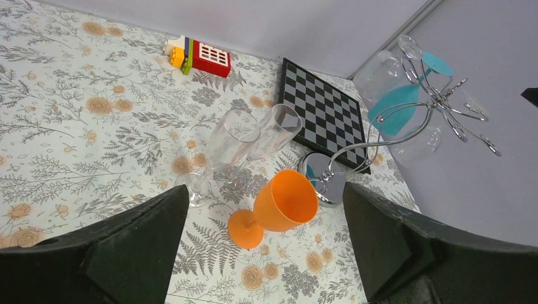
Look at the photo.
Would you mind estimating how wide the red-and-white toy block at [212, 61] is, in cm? The red-and-white toy block at [212, 61]: about 9.2 cm.
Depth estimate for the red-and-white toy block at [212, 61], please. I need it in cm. 65.5 cm.
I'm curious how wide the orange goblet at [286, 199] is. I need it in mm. Maybe 66 mm.
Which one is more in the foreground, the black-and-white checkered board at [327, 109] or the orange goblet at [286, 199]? The orange goblet is closest.
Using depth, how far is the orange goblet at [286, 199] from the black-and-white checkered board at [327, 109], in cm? ~45.9 cm
